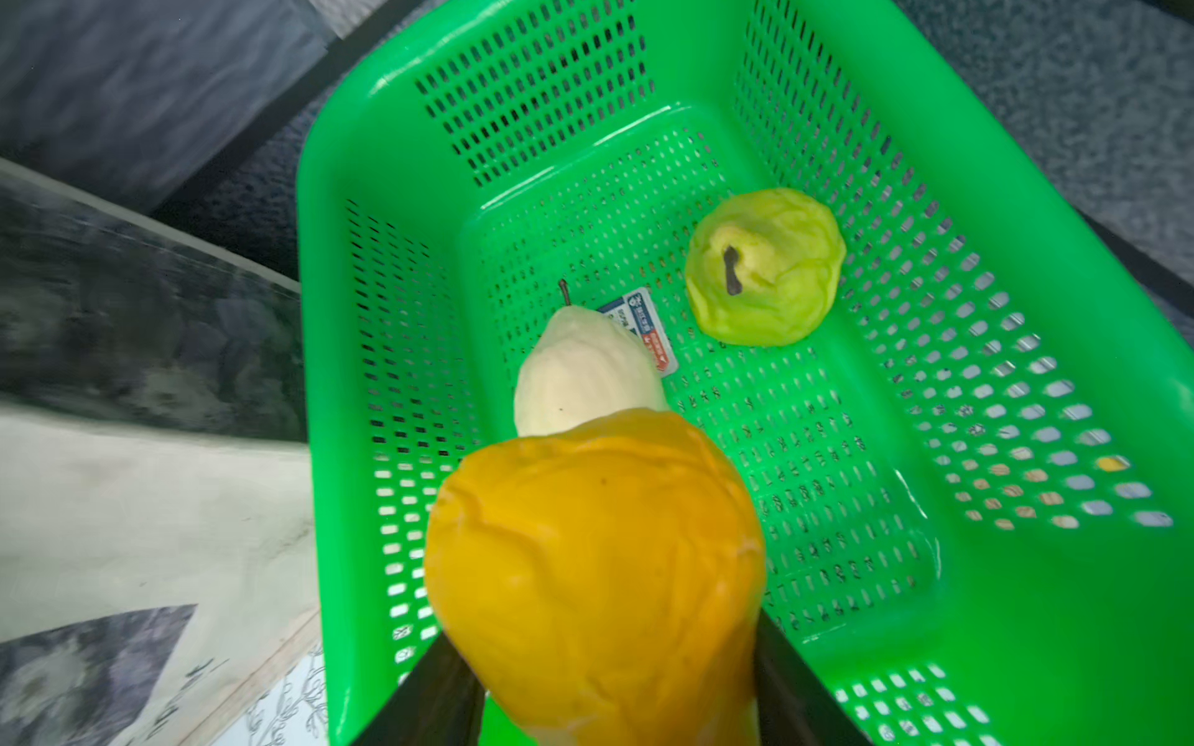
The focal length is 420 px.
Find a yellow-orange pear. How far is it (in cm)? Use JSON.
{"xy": [595, 548], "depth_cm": 6.6}
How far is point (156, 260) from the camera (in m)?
0.197
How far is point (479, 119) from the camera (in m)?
0.255
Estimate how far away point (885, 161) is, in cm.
15.8
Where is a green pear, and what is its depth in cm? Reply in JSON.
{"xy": [762, 270], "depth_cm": 15.5}
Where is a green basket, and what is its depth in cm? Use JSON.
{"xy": [1066, 270], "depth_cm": 11.6}
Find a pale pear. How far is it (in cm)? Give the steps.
Position in the image: (583, 374)
Edge pixels: (518, 378), (649, 351)
Size in pixels = √((649 - 518)² + (378 - 351)²) = 134 px
Real size ≈ 6.0 cm
Distance from the camera = focal length · real size / size in pixels = 420 · 6.0 / 134 = 18.8 cm
